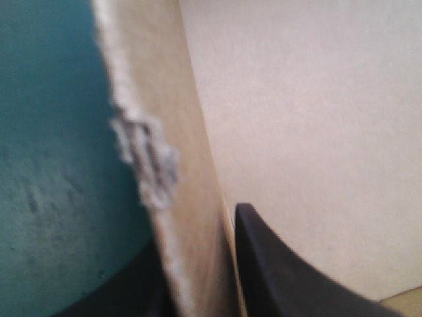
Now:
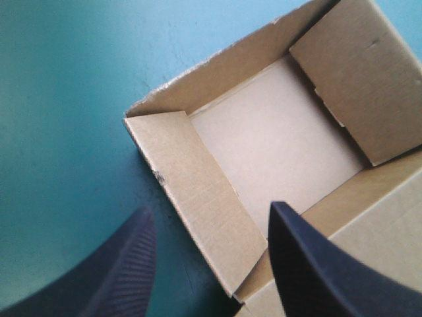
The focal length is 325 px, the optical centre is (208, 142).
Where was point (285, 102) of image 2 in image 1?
out of view
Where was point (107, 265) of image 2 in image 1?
on the gripper
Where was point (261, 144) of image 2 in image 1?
[406, 62]
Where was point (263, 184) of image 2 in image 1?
[393, 162]
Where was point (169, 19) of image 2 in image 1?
out of view
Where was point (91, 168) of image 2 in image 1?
out of view
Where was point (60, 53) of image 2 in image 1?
out of view
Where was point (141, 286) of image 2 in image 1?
on the gripper
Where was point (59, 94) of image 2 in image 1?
out of view
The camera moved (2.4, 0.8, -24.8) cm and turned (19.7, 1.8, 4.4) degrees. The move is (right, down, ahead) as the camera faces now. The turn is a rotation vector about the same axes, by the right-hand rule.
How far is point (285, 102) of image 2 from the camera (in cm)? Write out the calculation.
Match in image 1: out of view, so can't triangulate
Depth ~ 43.9 cm
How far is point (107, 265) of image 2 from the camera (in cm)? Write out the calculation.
Match in image 1: it moves with the camera, so can't triangulate
Depth ~ 7.9 cm
